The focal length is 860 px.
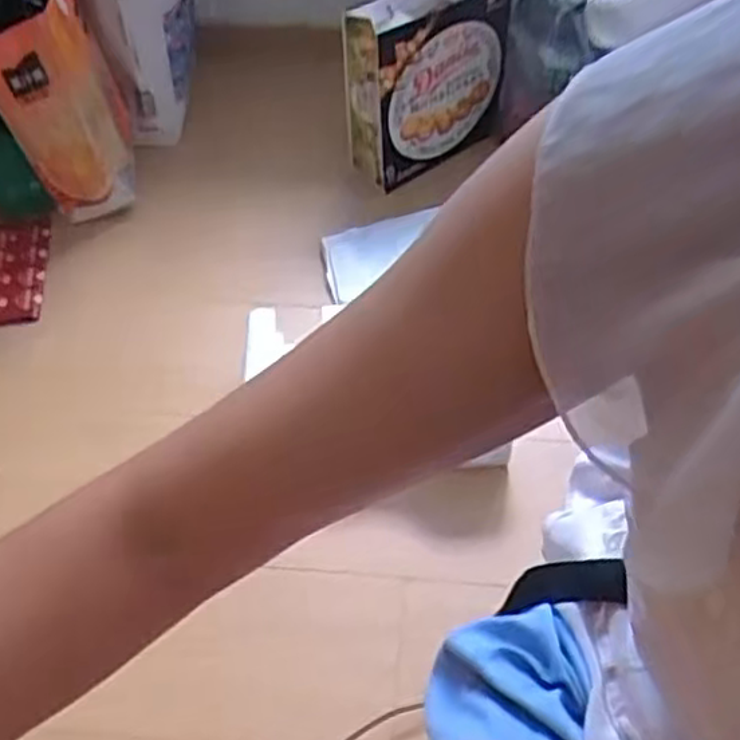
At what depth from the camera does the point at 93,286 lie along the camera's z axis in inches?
49.14

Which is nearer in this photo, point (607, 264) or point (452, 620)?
point (607, 264)

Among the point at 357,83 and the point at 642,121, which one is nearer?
the point at 642,121

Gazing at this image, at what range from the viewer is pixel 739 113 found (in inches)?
8.72

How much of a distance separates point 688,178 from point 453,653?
1.231 feet

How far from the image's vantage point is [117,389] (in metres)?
1.208

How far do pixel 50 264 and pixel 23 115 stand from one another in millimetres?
210

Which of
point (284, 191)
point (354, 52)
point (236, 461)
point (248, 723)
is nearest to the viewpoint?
point (236, 461)

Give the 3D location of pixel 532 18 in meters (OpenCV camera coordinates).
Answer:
(0.249, -0.539, 1.328)

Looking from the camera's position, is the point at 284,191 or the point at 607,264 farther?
the point at 284,191

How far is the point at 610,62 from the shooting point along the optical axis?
0.829 ft

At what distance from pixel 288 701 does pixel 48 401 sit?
52.0 centimetres

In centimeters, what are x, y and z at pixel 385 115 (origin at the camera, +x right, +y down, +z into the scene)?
(2.2, -36.9, 125.7)

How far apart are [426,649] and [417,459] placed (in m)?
0.658

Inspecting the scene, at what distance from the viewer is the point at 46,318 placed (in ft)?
4.039

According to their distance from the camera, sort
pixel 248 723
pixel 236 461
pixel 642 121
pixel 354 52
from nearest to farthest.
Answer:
1. pixel 642 121
2. pixel 236 461
3. pixel 248 723
4. pixel 354 52

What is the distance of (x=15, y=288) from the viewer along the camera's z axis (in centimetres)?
124.1

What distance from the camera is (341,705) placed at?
0.913 metres

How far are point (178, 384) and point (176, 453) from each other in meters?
0.910

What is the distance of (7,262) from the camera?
50.55 inches

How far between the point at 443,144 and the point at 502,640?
0.998 metres

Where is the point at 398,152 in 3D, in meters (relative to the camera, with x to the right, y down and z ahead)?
(0.044, -0.331, 1.318)

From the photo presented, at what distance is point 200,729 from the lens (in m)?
0.880
